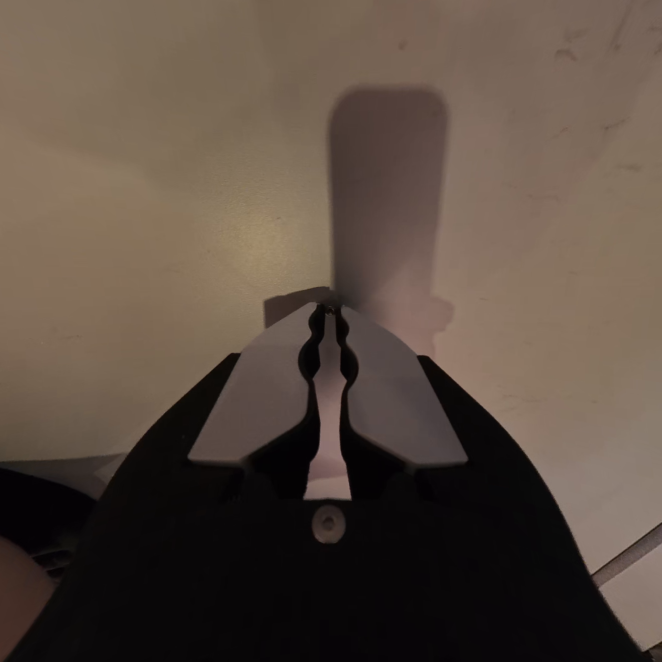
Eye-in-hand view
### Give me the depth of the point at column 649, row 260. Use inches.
I'd say 5.5 inches.

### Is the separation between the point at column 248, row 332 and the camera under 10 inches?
yes

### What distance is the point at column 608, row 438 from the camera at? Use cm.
About 18.6 centimetres.

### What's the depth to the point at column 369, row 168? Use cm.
Close to 11.9 centimetres.

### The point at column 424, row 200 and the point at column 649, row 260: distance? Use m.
Estimated: 0.121 metres.

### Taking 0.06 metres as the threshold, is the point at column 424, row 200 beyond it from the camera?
yes

